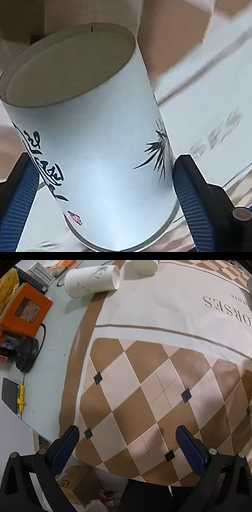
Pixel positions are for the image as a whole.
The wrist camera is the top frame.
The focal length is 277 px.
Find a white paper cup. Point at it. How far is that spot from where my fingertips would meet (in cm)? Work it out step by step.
Where the fingertips would meet: at (108, 162), depth ≈ 12.9 cm
White paper cup: at (94, 142), depth ≈ 8.1 cm
Ahead = object depth − fingertip depth = 8.1 − 12.9 = -4.8 cm
Right of the fingertips ≈ -0.4 cm
Down from the fingertips ≈ -2.0 cm
Distance = √(ahead² + right² + down²) = √((-4.8)² + (-0.4)² + (-2.0)²) = 5.2 cm
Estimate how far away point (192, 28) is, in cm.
14.9
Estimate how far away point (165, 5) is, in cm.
13.6
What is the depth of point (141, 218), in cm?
10.0
